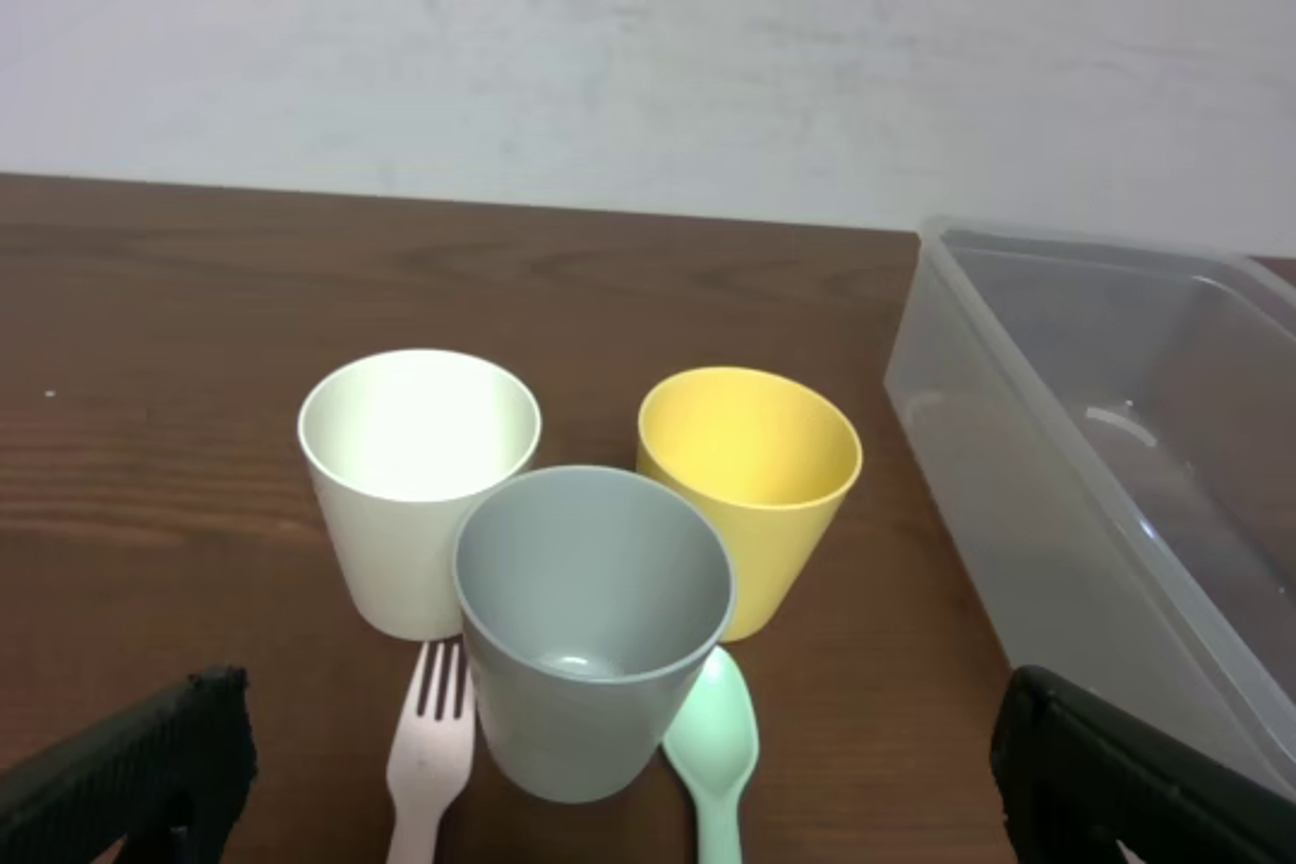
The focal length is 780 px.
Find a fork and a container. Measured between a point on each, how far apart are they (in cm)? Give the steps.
Fork: at (433, 735), depth ≈ 25.1 cm
Container: at (1131, 387), depth ≈ 44.9 cm
Gap across the image ≈ 38.0 cm
Depth gap = 44.9 - 25.1 = 19.8 cm
Distance = sqrt(gap across the image^2 + depth gap^2) = sqrt(38.0^2 + 19.8^2) = 42.8 cm
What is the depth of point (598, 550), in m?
0.25
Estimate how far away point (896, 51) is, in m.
0.55
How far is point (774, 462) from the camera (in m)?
0.30
